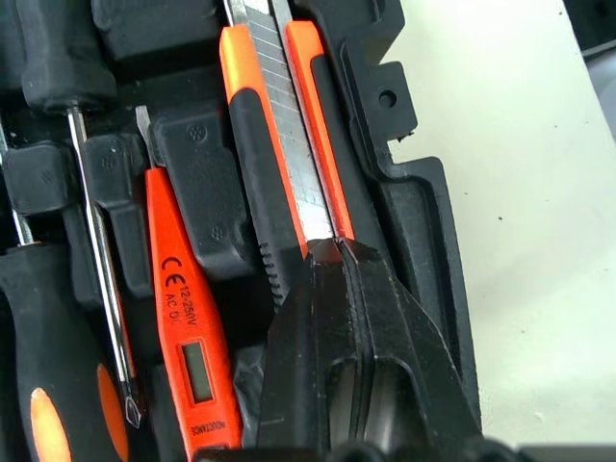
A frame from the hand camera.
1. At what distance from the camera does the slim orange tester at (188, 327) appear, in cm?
10.0 centimeters
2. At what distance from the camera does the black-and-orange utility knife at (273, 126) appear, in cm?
10.1 centimeters
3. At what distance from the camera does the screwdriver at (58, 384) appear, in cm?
9.9 centimeters
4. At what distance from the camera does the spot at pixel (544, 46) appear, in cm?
11.4 centimeters
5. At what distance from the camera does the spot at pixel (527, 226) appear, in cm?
11.3 centimeters
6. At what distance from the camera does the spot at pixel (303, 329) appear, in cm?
6.5 centimeters
